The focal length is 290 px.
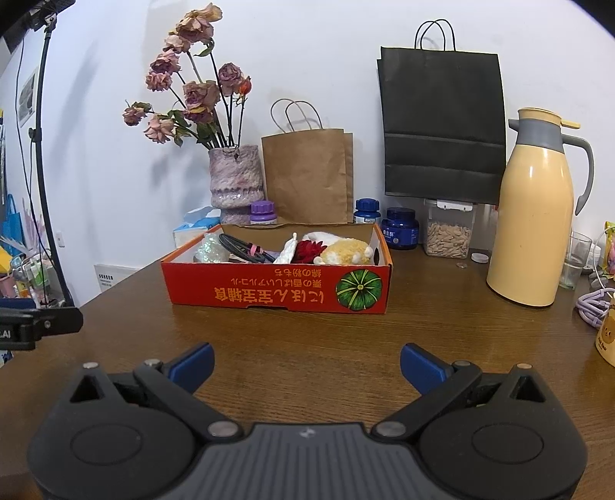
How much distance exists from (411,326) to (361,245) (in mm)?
146

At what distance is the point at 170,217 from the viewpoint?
84.7cm

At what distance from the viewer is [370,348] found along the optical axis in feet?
1.003

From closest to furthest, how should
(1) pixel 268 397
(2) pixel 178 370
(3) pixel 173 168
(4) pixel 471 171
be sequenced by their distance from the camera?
(2) pixel 178 370, (1) pixel 268 397, (4) pixel 471 171, (3) pixel 173 168

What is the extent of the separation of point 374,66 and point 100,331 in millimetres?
754

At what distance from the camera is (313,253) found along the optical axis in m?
0.398

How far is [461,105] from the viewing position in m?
0.419

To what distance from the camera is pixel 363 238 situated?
55.2 cm

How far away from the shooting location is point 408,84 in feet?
1.444

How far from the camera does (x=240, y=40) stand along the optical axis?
0.555 metres

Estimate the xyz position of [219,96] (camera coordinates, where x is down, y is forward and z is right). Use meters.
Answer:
(-0.381, 0.494, -0.188)

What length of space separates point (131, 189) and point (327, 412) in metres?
0.999

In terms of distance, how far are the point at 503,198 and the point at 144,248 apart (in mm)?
1086

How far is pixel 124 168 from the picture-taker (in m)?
0.823

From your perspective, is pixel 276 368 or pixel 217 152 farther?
pixel 217 152

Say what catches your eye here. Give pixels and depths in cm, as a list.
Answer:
- table (308, 331): 34.2 cm

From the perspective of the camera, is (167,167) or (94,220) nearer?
(167,167)

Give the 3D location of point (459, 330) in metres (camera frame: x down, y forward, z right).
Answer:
(0.067, 0.323, 0.192)
